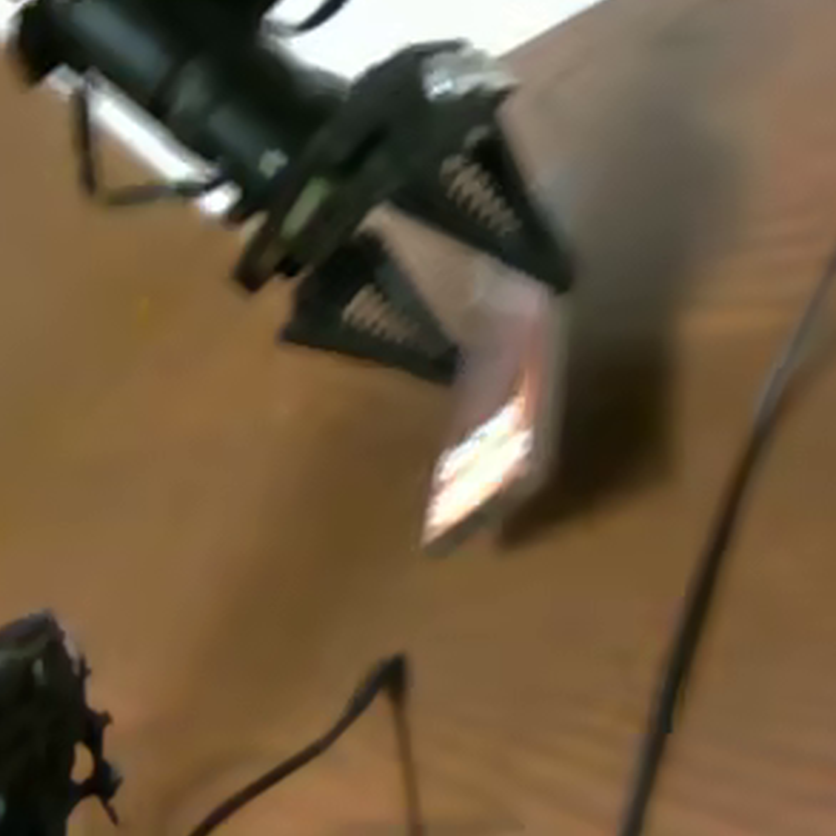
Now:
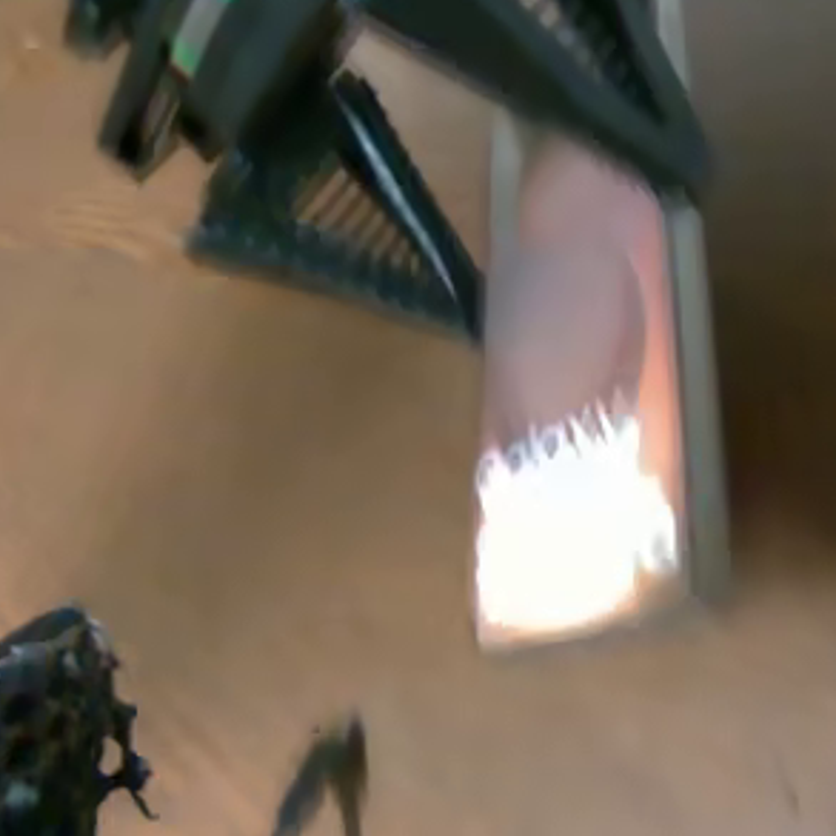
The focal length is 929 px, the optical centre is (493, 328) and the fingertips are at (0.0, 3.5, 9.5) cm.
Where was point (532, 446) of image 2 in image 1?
[468, 442]
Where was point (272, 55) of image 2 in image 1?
[340, 230]
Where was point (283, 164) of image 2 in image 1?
[341, 284]
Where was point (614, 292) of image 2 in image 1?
[519, 345]
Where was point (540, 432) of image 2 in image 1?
[472, 433]
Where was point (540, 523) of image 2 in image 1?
[464, 472]
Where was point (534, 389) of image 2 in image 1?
[473, 409]
